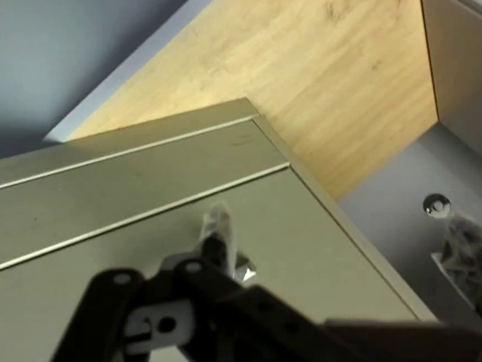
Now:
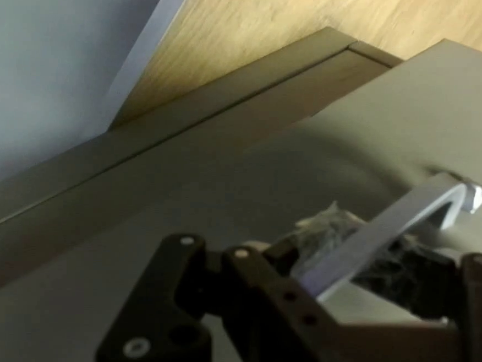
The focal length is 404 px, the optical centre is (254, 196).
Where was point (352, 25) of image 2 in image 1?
[264, 99]
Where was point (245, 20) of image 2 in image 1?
[180, 86]
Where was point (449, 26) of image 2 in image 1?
[347, 107]
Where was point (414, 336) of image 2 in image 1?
on the gripper
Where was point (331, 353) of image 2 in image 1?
on the gripper
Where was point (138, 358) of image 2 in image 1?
on the gripper
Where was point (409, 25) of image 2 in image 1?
[313, 103]
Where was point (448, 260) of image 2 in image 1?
on the gripper
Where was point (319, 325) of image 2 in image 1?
on the gripper
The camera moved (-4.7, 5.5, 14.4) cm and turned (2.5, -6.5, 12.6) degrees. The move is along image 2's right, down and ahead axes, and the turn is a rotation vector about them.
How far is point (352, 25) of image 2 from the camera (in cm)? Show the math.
Match in image 1: (264, 99)
Lens distortion: small
Corrected for the turn = (264, 99) rotated by (-2.5, 6.5, -12.6) degrees = (290, 112)
Disparity in y = 112 - 25 = 87 px
Pixels from centre = 112 - 196 = -84 px
Depth = (focal length × move down - pixels from centre × move ahead) / disparity = (404 × 5.5 - (-84) × 14.4) / 87 = (2222 - (-1209.6)) / 87 = 3431.6 / 87 = 39.4 cm
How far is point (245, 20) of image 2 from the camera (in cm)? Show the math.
Match in image 1: (180, 86)
Lens distortion: small
Corrected for the turn = (180, 86) rotated by (-2.5, 6.5, -12.6) degrees = (207, 120)
Disparity in y = 120 - 20 = 100 px
Pixels from centre = 120 - 196 = -76 px
Depth = (focal length × move down - pixels from centre × move ahead) / disparity = (404 × 5.5 - (-76) × 14.4) / 100 = (2222 - (-1094.4)) / 100 = 3316.4 / 100 = 33.2 cm
